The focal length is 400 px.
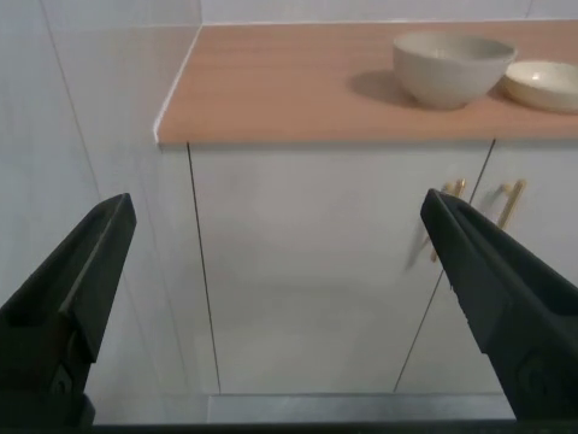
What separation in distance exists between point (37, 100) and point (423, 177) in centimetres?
46.0

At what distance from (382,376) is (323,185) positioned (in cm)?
56.3

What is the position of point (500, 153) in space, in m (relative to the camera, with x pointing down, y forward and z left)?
(-0.081, 0.526, -0.268)

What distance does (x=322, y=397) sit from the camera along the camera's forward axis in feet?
3.165

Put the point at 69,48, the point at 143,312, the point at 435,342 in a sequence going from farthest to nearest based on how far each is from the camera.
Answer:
the point at 435,342 → the point at 143,312 → the point at 69,48

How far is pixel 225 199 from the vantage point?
522mm

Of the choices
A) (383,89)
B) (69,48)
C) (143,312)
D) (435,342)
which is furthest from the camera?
(435,342)

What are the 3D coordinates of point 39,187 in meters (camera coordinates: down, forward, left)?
(-0.016, 0.193, 0.131)

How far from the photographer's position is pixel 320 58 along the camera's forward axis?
27.50 inches

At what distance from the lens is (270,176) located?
0.507 meters

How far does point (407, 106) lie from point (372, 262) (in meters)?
0.243

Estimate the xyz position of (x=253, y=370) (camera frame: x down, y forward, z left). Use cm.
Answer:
(33.2, 83.7, 7.8)

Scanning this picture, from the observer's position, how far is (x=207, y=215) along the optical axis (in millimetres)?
537

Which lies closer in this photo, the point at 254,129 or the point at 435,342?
the point at 254,129

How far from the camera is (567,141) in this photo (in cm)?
52.7

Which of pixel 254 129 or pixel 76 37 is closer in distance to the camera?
pixel 76 37

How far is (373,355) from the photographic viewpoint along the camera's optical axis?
0.825 meters

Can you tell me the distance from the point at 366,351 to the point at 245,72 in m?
0.584

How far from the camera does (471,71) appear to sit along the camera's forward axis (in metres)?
0.460

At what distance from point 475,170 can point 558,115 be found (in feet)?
0.381

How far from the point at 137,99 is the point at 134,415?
1.003 ft

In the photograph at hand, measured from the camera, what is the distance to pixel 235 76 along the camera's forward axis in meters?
0.589

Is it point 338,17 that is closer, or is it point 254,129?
point 254,129
